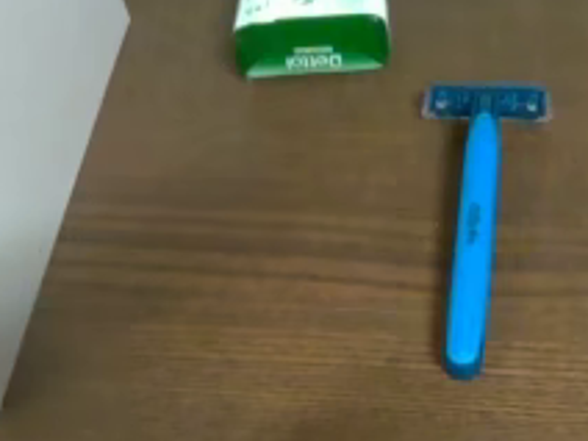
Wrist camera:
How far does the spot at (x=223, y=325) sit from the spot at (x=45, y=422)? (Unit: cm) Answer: 5.8
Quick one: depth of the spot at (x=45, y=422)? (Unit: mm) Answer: 259
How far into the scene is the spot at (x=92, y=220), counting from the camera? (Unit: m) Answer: 0.311
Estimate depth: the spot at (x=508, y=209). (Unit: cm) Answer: 28.9
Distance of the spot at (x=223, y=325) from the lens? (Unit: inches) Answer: 10.8
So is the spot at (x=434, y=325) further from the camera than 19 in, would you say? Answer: No
